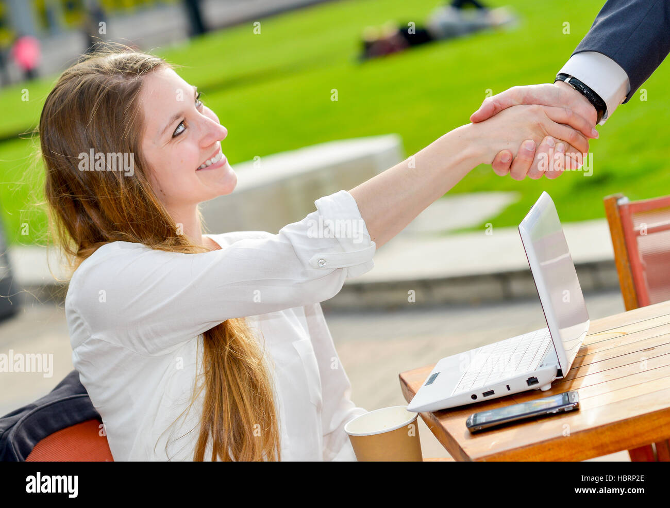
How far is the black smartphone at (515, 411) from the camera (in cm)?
236.0
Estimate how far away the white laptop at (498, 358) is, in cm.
246.7
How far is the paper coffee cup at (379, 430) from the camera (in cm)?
243.1
